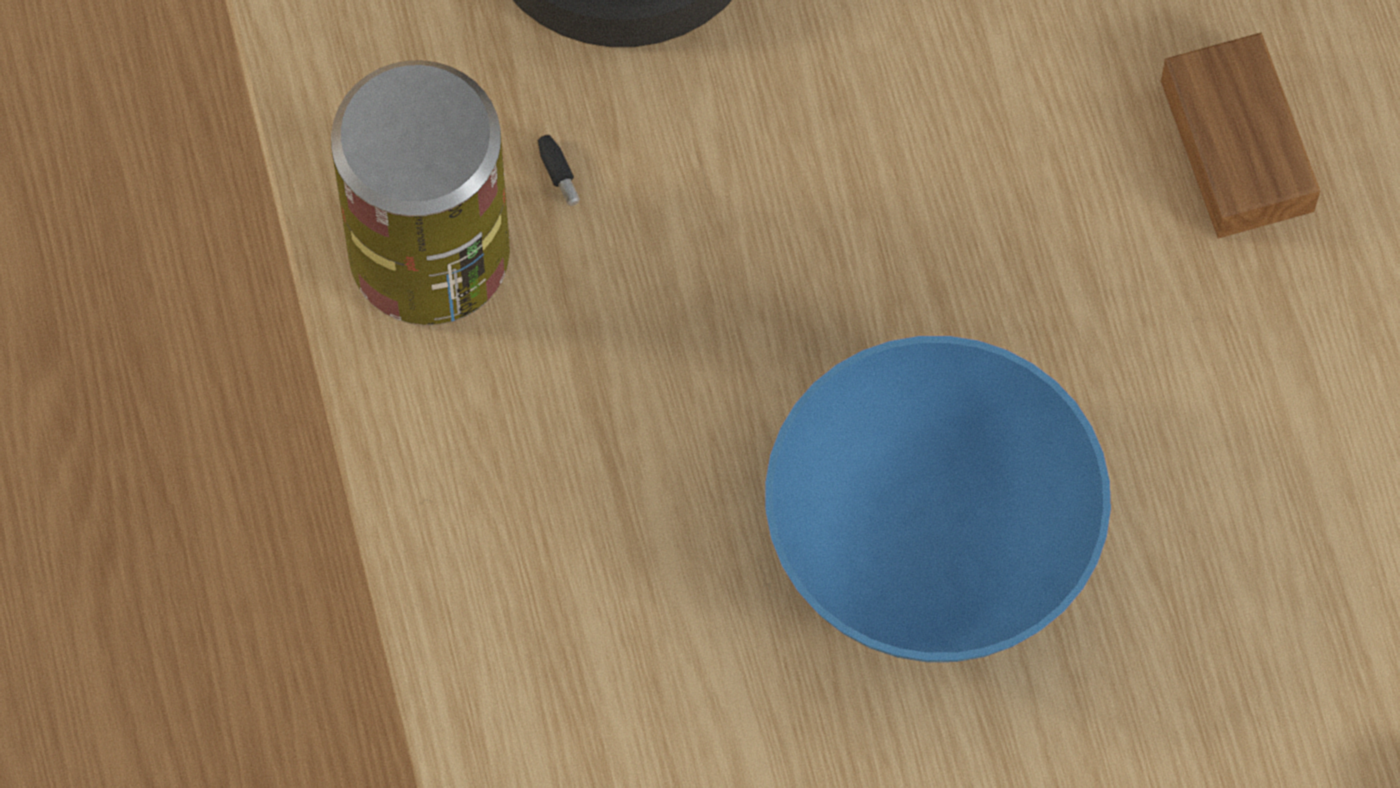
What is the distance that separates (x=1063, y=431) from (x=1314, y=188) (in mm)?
152

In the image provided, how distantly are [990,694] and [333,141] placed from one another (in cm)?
34.0

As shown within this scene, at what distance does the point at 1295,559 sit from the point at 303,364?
1.13 meters

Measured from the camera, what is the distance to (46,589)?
3.09 meters

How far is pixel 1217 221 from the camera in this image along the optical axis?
7.079ft

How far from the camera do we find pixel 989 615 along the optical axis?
6.886ft

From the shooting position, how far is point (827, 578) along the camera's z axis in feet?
6.88

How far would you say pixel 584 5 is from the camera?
85.36 inches

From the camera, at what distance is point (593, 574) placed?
2.12 m

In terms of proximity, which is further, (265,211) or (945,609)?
(265,211)

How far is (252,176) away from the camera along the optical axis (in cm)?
318.2

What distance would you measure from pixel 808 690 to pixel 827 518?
0.230 feet

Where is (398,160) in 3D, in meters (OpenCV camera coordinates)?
(-0.117, -0.090, 2.047)

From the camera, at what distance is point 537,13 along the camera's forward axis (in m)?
2.19

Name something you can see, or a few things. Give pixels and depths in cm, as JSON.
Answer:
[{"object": "block", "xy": [1240, 135], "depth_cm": 215.8}, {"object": "plug", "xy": [557, 168], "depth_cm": 216.9}]

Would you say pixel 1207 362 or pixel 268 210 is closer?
pixel 1207 362

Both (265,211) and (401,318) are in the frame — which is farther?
(265,211)

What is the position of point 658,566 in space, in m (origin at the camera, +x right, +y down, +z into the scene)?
(-0.017, 0.069, 2.116)
